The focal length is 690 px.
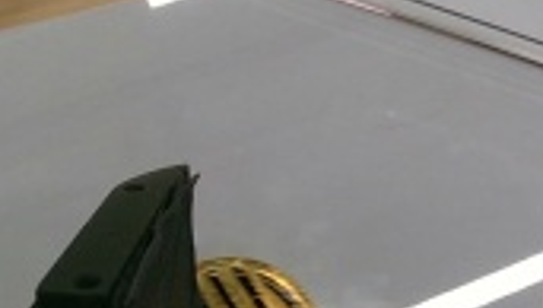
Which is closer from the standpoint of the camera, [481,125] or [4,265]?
[4,265]

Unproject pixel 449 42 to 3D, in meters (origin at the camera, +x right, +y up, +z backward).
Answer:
(0.055, 0.034, -0.209)

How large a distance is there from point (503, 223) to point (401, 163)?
0.102 ft

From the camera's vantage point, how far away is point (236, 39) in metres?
0.20

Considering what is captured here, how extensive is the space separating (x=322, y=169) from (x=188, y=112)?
0.04 metres

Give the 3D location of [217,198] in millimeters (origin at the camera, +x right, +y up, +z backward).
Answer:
(-13, -11, -176)

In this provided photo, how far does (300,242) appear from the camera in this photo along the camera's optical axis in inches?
6.71

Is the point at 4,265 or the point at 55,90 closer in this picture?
the point at 4,265

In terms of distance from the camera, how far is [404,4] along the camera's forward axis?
0.22m

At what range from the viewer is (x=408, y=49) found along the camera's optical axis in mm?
207

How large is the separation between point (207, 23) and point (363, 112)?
0.178 ft

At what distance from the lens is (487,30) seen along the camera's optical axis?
0.21m

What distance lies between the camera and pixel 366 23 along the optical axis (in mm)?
211

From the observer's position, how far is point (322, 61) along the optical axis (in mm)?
202

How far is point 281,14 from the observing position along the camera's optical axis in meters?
0.21

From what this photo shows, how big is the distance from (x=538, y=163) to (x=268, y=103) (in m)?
0.08

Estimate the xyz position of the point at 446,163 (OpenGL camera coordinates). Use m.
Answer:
(0.048, -0.003, -0.185)

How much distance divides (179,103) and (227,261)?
0.246 ft

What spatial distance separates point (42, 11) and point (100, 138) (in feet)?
0.18

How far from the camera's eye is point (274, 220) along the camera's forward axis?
17.3 cm
